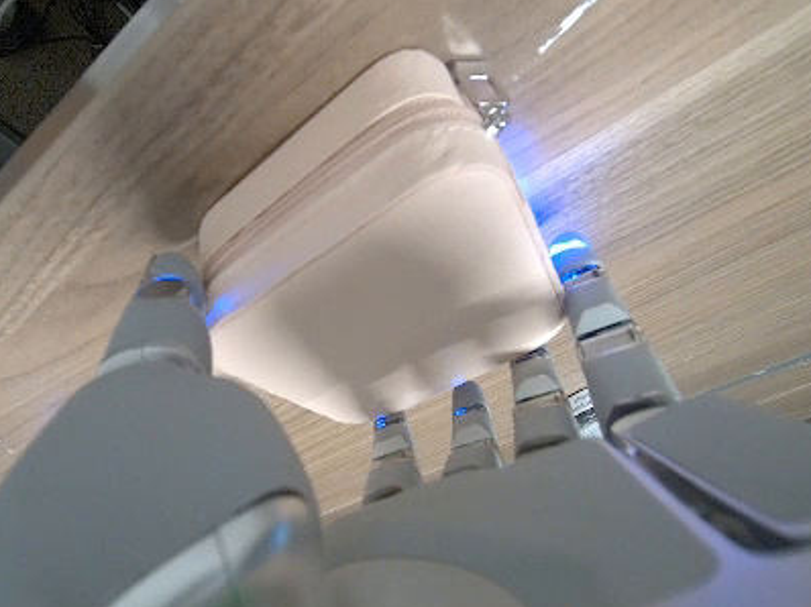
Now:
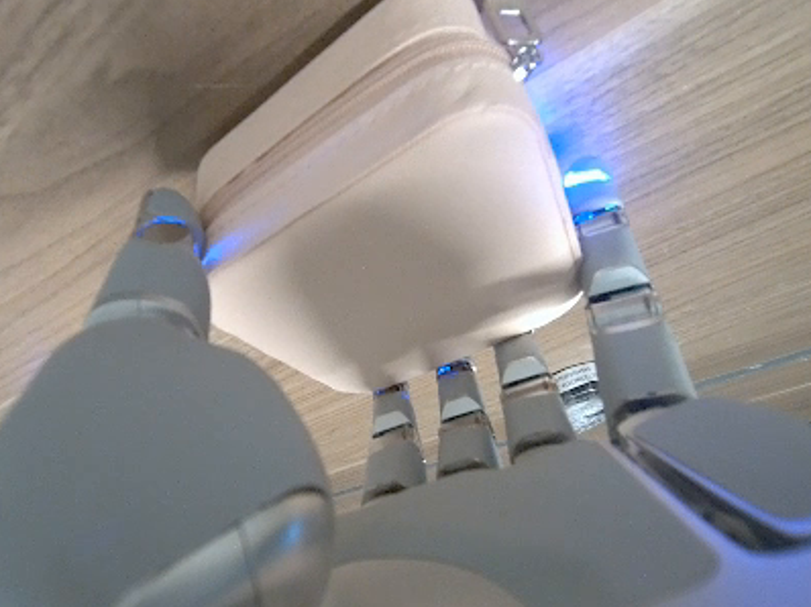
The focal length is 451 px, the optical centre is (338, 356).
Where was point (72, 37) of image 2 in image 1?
[170, 157]
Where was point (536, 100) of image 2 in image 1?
[562, 172]
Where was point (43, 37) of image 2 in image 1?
[146, 159]
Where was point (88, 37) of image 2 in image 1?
[183, 156]
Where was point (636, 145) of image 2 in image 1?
[648, 199]
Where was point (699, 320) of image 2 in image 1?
[706, 338]
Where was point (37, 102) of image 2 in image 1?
[132, 209]
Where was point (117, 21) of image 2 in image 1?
[210, 142]
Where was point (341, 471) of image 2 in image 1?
hidden
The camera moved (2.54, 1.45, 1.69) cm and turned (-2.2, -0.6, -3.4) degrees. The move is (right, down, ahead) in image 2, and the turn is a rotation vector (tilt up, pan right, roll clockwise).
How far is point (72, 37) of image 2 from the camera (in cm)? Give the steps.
In image 1: (170, 157)
Lens distortion: small, but non-square pixels can throw off triangulation
Estimated depth ≈ 12.5 cm
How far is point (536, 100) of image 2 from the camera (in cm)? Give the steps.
In image 1: (562, 172)
Lens distortion: small, but non-square pixels can throw off triangulation
Estimated depth ≈ 16.0 cm
